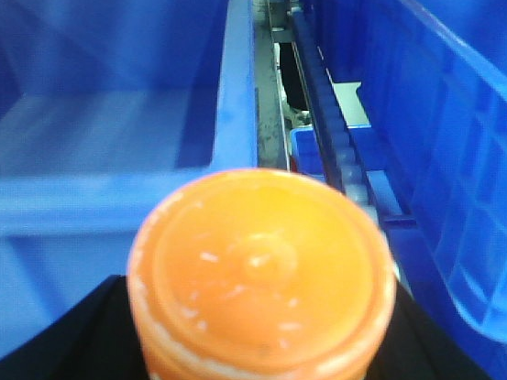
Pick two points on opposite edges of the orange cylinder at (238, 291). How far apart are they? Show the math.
Actual size ≈ 4.7 cm
Endpoints: (128, 291), (396, 291)
Apparent size = 396 - 128 = 268 px
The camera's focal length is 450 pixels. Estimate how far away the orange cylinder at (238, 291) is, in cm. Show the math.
Depth = focal length · actual size / apparent size = 450 · 4.7 / 268 = 7.9 cm
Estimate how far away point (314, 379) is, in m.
0.07
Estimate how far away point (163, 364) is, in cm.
7.5
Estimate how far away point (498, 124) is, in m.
0.25
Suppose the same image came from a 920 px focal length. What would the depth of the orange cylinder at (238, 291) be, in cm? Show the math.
Depth = focal length · actual size / apparent size = 920 · 4.7 / 268 = 16.1 cm
